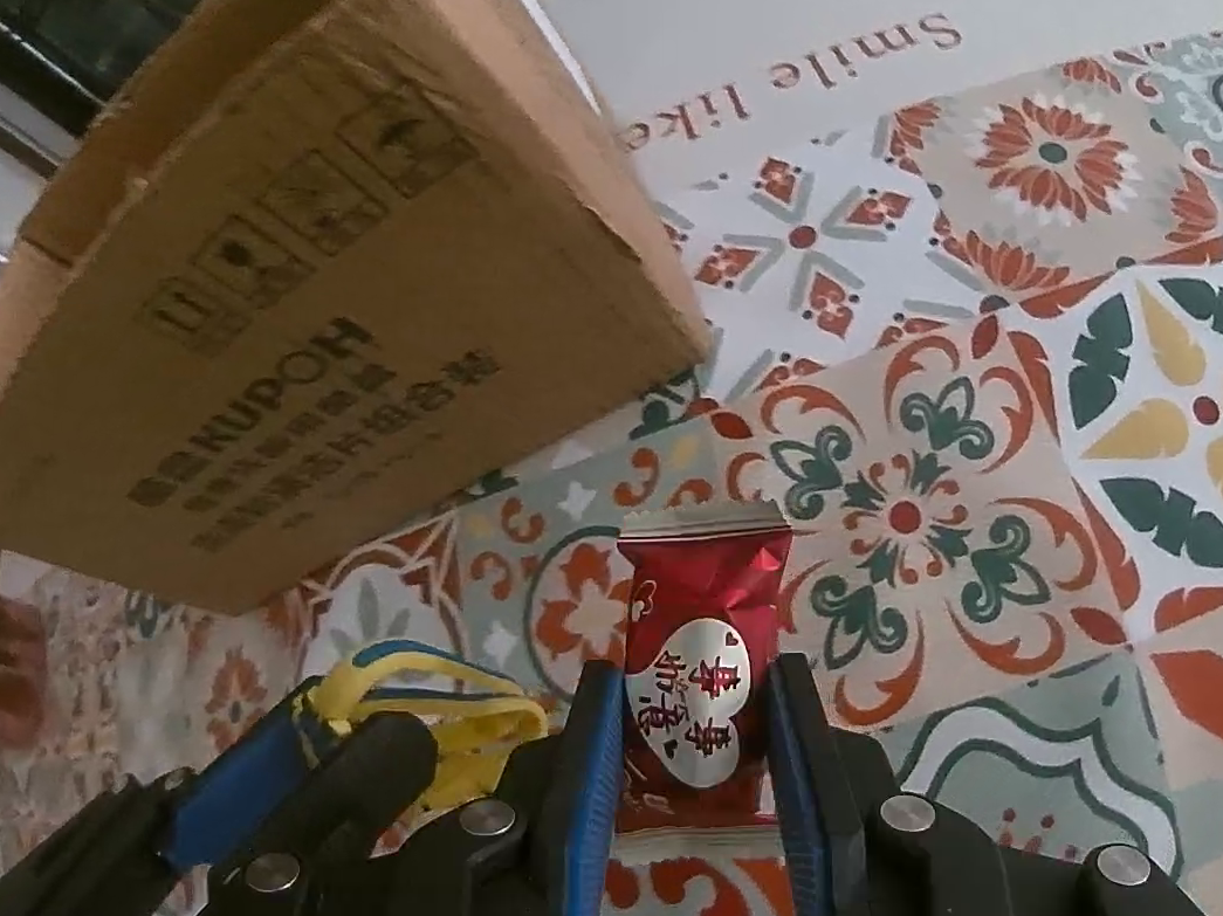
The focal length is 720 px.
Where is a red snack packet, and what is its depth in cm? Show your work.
Location: (709, 565)
Edge pixels: (675, 794), (708, 504)
Size in pixels = sqrt((708 - 675)**2 + (794 - 504)**2) = 292 px
True size ~ 5.0 cm
Distance = focal length * true size / size in pixels = 720 * 5.0 / 292 = 12.3 cm
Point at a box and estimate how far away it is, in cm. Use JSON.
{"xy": [351, 254], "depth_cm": 13.5}
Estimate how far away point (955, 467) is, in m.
0.18
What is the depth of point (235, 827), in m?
0.12
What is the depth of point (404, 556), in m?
0.24
